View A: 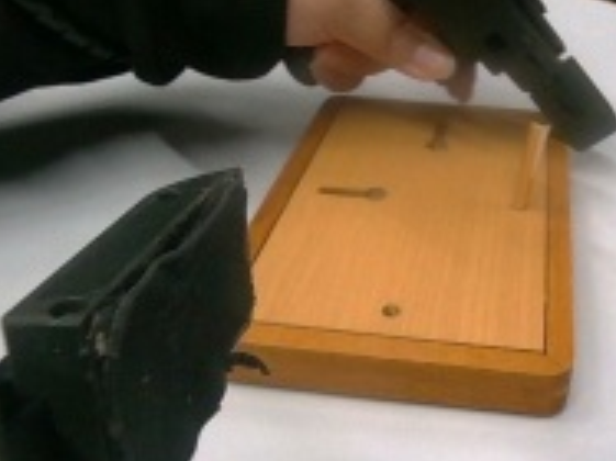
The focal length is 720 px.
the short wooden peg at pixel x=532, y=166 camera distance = 29.3 cm
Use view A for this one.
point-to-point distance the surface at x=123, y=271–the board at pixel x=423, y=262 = 19.5 cm
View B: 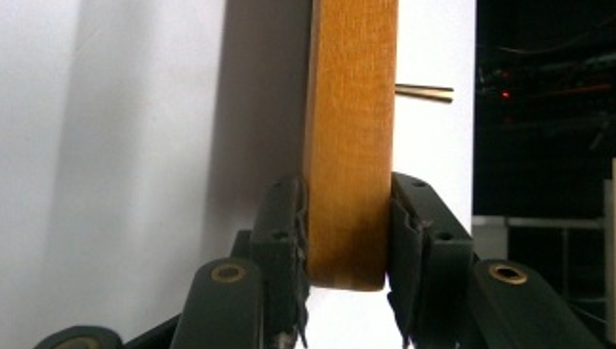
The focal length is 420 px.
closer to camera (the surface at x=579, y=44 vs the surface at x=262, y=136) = the surface at x=262, y=136
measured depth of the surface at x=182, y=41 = 14.8 cm
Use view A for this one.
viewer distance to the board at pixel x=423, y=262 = 25.9 cm
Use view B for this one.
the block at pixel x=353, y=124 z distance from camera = 9.5 cm
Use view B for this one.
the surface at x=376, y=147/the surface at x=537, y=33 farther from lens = the surface at x=537, y=33
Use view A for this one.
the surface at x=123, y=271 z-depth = 7.3 cm
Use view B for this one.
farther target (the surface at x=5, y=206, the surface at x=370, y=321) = the surface at x=370, y=321
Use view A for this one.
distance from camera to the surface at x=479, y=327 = 22.7 cm
